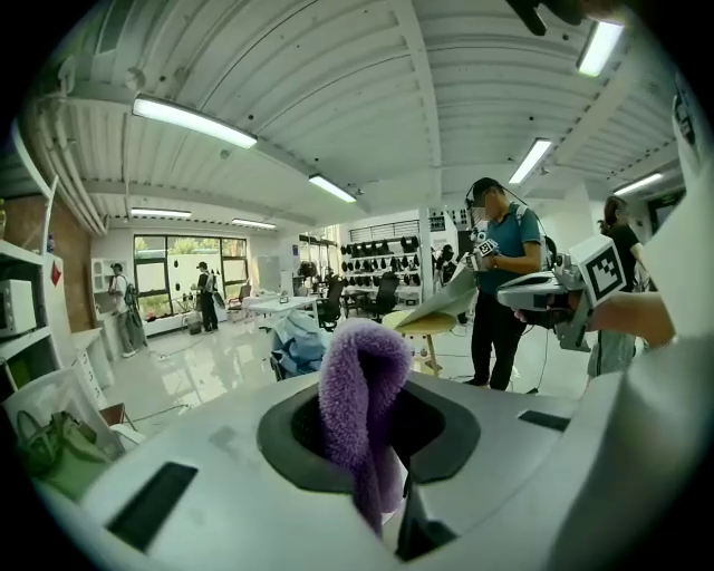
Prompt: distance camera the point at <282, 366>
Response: 89.4 centimeters

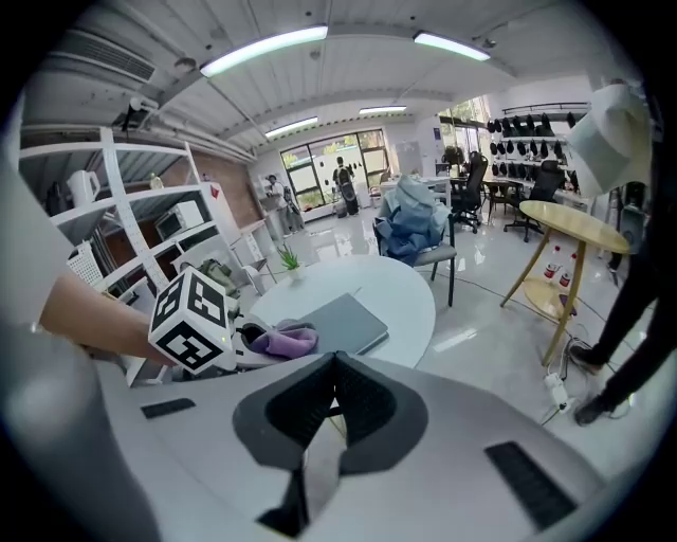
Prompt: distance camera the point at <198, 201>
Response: 126.8 centimeters

